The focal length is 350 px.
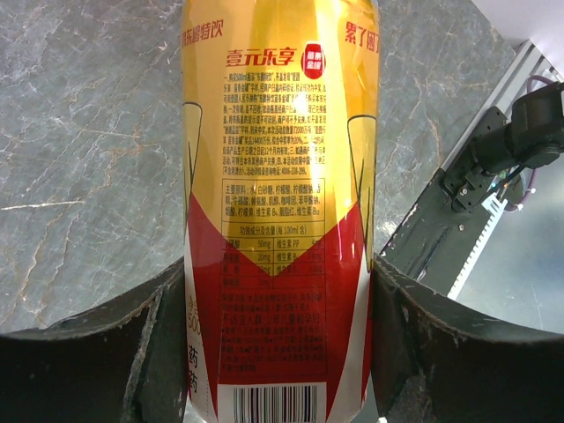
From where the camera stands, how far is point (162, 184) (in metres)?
0.38

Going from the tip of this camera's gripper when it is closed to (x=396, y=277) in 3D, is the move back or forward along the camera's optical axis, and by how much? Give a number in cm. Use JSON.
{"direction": "back", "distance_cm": 3.5}

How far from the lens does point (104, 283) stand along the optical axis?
338mm

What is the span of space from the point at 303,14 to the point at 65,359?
0.09m

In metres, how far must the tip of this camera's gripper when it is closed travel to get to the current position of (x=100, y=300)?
0.27

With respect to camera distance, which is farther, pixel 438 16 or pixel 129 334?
pixel 438 16

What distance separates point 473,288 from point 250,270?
493mm

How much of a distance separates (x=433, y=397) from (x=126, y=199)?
0.35 meters

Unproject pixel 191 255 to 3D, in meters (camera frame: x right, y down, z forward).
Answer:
(-0.029, 0.013, 0.106)

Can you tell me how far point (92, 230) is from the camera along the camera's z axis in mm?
343

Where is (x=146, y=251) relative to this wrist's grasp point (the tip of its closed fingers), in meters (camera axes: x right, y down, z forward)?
(-0.144, 0.021, 0.207)

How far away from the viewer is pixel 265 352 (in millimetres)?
97

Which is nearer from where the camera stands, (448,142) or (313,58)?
(313,58)

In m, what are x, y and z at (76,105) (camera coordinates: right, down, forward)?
(-0.223, -0.113, 0.360)

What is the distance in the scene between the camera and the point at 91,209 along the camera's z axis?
1.136 feet

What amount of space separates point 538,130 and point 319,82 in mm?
450

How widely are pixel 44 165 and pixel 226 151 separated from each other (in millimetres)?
333

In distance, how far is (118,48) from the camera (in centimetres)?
38.7

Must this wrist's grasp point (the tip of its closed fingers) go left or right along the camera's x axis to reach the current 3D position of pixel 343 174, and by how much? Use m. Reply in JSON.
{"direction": "right", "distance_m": 0.018}

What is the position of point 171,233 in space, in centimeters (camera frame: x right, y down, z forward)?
(-12.4, 2.2, 36.8)

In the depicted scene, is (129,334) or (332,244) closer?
(129,334)

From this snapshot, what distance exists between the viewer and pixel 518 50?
65.3 cm

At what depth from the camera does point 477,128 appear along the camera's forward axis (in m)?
0.55

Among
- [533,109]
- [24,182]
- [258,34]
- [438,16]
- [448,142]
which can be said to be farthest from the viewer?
[438,16]

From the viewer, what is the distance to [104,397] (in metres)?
0.06

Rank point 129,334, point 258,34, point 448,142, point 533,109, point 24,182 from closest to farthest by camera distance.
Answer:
1. point 129,334
2. point 258,34
3. point 24,182
4. point 533,109
5. point 448,142

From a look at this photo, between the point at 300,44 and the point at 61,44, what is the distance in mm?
393
